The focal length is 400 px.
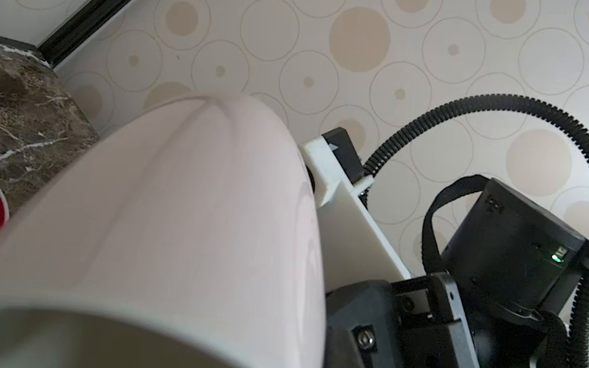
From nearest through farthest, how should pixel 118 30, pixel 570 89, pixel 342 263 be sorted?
pixel 342 263
pixel 570 89
pixel 118 30

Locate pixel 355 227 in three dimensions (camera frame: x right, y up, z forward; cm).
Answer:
(3.2, -2.0, 21.0)

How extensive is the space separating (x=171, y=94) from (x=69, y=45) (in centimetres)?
19.3

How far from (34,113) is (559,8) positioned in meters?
0.807

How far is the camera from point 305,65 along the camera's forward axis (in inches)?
26.20

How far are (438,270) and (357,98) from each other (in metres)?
0.457

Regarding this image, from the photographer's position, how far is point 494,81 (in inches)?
25.01

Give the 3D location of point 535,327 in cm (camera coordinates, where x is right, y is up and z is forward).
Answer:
(14.3, -7.7, 24.3)

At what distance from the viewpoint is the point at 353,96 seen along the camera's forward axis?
26.14 inches

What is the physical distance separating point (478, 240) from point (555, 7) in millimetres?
580

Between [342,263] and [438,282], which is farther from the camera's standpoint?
[342,263]

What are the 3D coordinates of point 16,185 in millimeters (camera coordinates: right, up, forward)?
(-299, 1, 442)

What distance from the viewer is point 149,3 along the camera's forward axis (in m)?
0.680

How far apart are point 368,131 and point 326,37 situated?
168mm

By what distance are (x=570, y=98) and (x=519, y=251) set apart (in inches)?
21.69

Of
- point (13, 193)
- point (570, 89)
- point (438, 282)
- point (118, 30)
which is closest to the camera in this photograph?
point (438, 282)

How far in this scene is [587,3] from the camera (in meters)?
0.602

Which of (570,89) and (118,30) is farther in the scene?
(118,30)

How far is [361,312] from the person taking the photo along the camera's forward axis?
172mm

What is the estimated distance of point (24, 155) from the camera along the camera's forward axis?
1.560 feet

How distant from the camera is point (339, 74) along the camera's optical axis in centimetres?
66.1

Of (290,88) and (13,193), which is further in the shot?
(290,88)

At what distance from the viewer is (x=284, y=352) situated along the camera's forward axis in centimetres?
7.2
